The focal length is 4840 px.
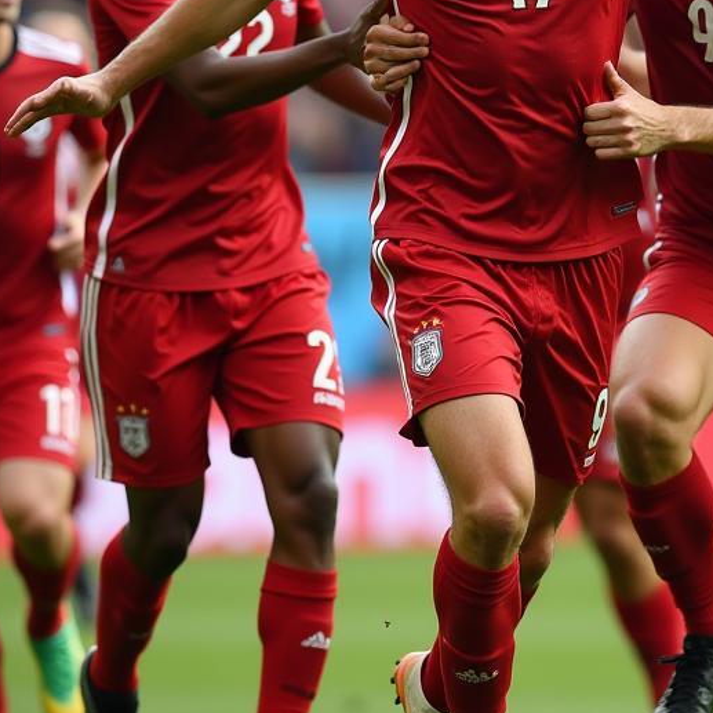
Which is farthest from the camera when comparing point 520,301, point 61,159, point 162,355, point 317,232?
point 317,232

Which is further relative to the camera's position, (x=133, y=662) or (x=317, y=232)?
(x=317, y=232)

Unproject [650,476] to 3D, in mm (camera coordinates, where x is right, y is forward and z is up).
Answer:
(813, 13395, -332)

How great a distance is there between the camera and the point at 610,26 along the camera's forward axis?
1215 cm

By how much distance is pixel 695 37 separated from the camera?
13811mm

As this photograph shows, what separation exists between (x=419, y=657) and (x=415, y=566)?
22204mm

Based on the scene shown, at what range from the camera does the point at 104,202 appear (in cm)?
1454

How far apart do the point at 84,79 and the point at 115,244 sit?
2.30 metres

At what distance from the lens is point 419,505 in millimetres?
37405

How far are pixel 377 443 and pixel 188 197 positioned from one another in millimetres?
22847

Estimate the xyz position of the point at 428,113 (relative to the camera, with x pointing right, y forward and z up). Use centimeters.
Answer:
(18, 1208, 61)

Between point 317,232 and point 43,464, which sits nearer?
point 43,464

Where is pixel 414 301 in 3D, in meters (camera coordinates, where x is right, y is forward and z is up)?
(0.14, 11.88, 0.14)

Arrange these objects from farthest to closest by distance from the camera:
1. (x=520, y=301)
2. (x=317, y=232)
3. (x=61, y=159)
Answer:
(x=317, y=232) > (x=61, y=159) > (x=520, y=301)

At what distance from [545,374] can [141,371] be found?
7.24 ft

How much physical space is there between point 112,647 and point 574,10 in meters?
3.45

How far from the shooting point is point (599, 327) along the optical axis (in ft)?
40.9

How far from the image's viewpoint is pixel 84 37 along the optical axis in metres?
22.3

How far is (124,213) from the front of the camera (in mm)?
14418

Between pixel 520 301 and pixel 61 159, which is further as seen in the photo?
pixel 61 159

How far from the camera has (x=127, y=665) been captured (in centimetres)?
1468

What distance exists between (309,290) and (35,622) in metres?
3.20

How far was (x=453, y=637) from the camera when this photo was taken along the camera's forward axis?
1191 cm
